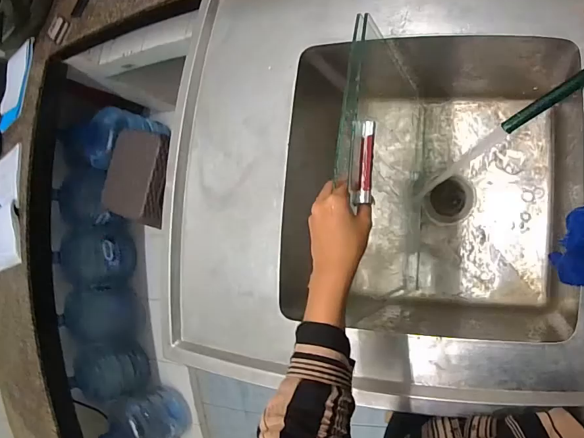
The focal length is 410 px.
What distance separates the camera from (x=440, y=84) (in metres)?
0.773

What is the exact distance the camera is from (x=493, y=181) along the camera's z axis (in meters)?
0.755

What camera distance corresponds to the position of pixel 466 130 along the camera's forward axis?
778mm

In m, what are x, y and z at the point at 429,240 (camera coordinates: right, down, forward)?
(0.290, 0.045, 0.822)

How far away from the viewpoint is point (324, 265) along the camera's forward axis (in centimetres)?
43.1

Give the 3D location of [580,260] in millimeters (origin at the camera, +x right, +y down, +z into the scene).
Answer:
(369, 56, 426)

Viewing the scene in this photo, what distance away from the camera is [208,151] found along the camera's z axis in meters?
0.730

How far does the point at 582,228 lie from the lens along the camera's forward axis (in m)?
0.420

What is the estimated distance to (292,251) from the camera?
65.3 cm

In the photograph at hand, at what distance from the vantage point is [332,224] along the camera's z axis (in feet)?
1.433

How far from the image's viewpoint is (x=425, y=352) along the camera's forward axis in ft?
1.729

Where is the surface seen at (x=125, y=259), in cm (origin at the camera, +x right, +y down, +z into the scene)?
(-78.1, 17.5, 174.0)
